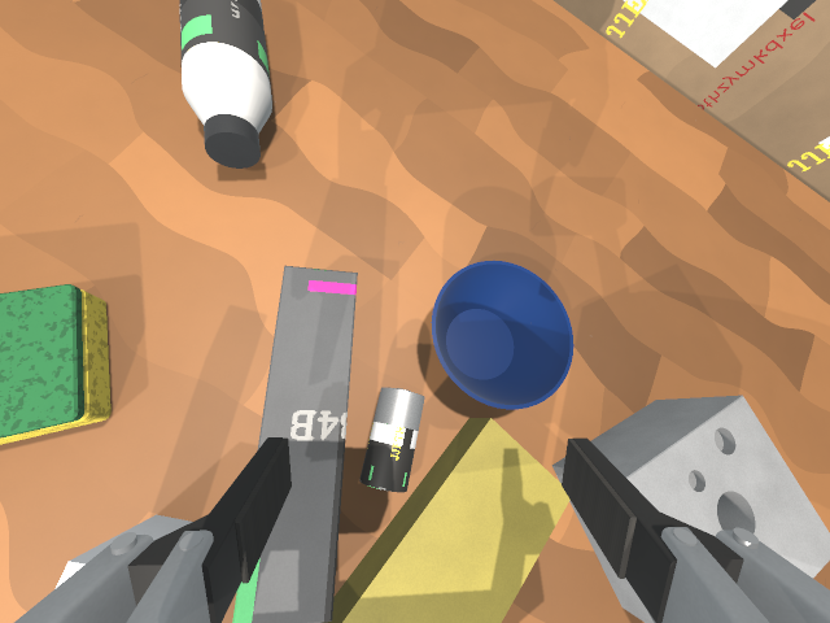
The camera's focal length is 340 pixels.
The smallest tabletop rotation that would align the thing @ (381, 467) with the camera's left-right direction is 78°.
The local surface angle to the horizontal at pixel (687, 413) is 90°.
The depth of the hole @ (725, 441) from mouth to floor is 0.6 cm.
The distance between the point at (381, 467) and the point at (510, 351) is 11.0 cm.
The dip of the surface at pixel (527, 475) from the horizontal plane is 0°.
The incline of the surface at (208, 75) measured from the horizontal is 29°.
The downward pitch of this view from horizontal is 69°.
